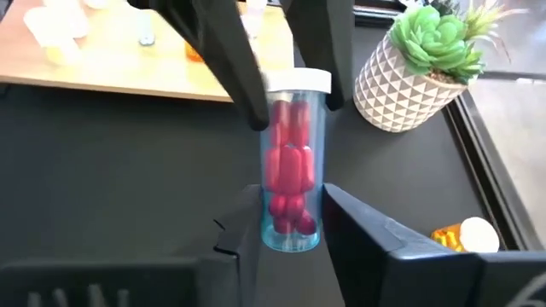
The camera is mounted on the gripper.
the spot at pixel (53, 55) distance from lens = 0.347 m
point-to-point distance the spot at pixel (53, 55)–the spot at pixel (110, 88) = 0.079 m
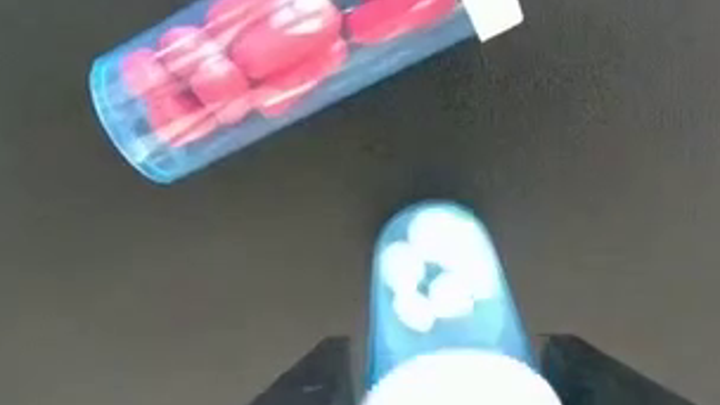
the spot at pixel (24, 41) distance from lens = 0.136 m
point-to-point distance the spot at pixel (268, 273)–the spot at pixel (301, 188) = 0.018 m
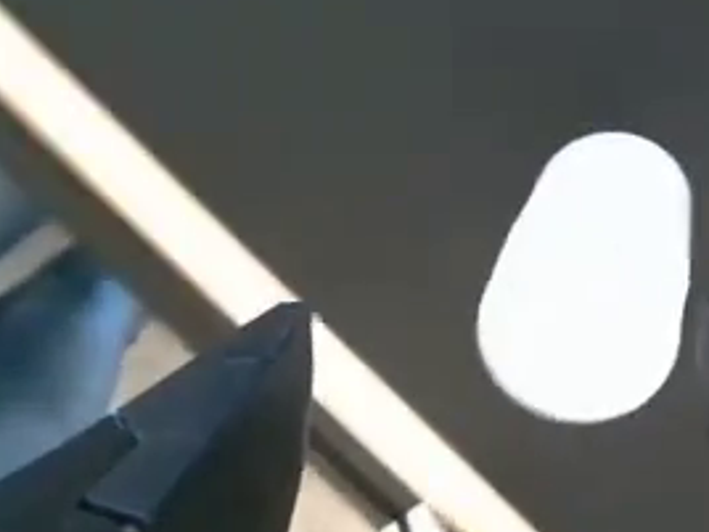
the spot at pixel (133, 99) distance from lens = 0.218 m
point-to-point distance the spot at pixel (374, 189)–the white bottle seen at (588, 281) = 0.081 m
